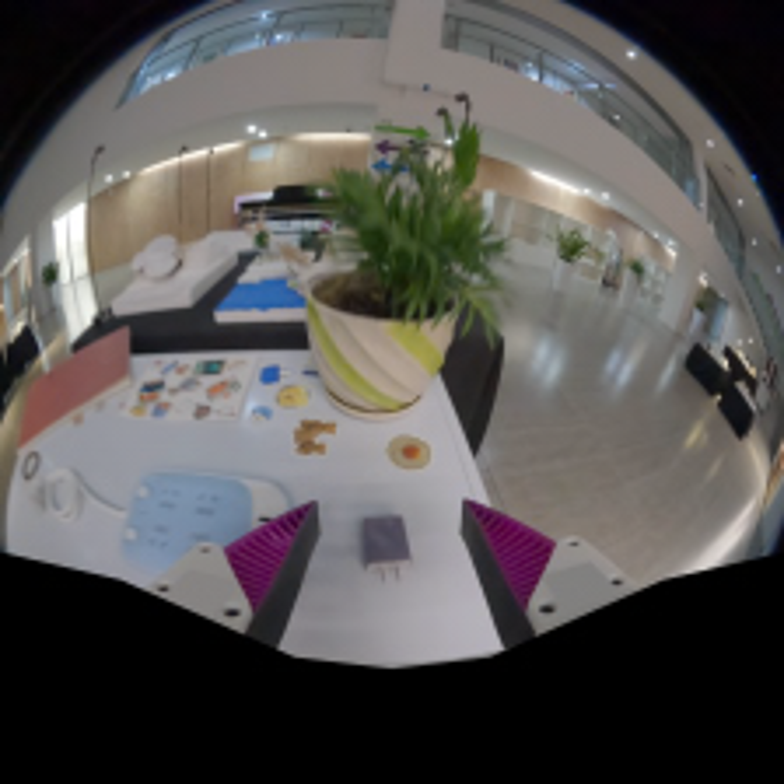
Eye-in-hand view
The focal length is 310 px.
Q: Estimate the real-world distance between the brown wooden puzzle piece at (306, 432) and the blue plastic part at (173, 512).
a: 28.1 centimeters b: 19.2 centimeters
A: b
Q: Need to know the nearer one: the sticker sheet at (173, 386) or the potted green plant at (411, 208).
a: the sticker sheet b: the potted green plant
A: b
